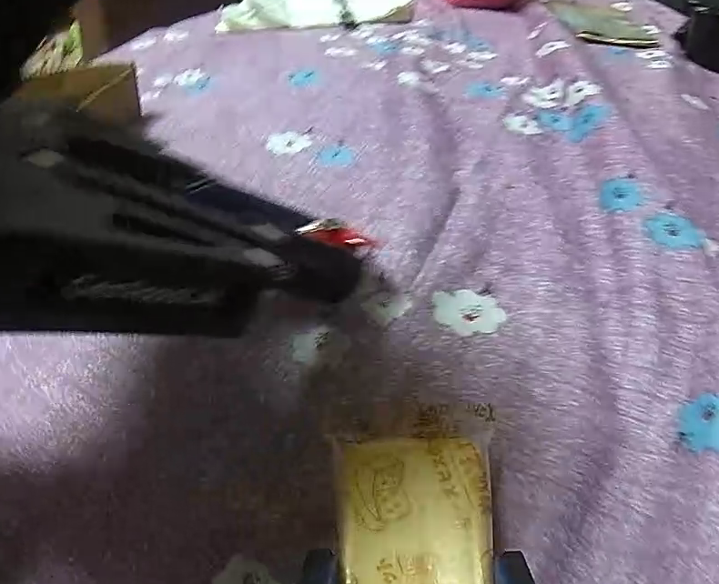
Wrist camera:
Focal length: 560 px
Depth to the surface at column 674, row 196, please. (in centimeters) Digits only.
21.0
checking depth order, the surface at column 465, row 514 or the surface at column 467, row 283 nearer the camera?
surface at column 465, row 514
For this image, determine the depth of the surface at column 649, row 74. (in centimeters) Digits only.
36.1
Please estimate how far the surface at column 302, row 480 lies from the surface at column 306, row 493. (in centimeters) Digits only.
0.4
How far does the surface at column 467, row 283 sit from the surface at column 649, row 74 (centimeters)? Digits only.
29.4
